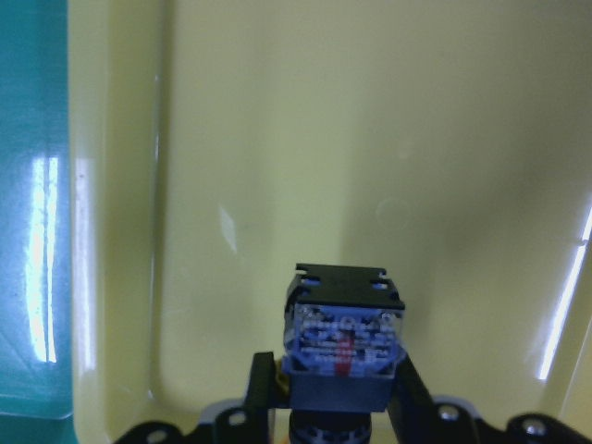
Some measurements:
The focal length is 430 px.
Checking: how far is pixel (136, 352) from my camera right now? Give it in cm. Format: JSON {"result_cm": 19.3}
Distance of pixel (350, 351) from camera < 30 centimeters? Format: JSON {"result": true}
Tell me how far into the scene pixel (416, 240) sits, measured from the camera. Give it in cm. Format: JSON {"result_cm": 20.2}
If I'm looking through this camera, how far away is pixel (474, 191)? Give it in cm. Format: JSON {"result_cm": 19.7}
Tell me if pixel (311, 23) is nearer to the camera than 10 centimeters. Format: JSON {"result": false}
Can you tell how far pixel (320, 132) is from the camera? Give it in cm. Format: JSON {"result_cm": 19.0}
Distance of pixel (269, 246) from the lens? Give it in cm. Format: JSON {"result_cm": 20.1}
